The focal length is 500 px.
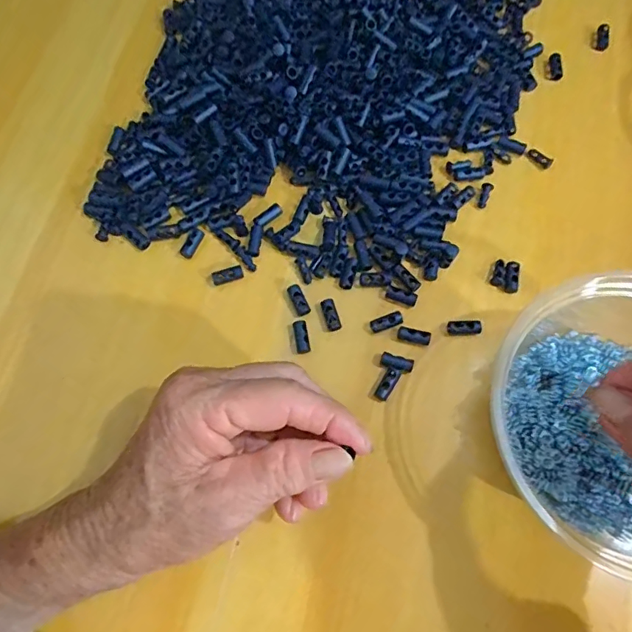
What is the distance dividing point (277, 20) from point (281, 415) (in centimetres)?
28.1

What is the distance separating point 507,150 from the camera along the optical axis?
0.334 metres

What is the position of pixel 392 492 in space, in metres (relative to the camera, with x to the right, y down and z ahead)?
(0.041, 0.094, 0.262)

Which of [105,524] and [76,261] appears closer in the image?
[105,524]

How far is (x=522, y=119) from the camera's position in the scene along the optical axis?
34.2cm

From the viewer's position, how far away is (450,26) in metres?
0.357

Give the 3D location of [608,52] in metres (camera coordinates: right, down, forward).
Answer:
(0.210, -0.188, 0.366)

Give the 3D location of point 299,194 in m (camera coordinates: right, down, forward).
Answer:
(-0.010, -0.076, 0.318)

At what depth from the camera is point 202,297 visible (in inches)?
11.79

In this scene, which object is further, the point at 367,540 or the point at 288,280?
the point at 288,280

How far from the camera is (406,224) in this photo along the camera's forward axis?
1.013ft

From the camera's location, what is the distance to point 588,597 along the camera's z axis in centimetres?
24.7

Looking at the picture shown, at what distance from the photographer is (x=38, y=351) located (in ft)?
0.943

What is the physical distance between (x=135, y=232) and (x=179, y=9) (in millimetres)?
176

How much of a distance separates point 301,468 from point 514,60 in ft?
1.050

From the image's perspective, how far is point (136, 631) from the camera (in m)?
0.239

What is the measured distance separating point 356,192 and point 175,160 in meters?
0.114

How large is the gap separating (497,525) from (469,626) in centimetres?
5.0

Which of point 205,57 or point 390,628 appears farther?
point 205,57

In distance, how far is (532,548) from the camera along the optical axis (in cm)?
25.5

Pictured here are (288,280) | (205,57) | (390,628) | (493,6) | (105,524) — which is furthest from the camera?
(493,6)

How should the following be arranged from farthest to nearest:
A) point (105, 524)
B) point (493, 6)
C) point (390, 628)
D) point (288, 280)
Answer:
point (493, 6) > point (288, 280) > point (390, 628) > point (105, 524)

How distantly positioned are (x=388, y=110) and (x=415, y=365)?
165mm
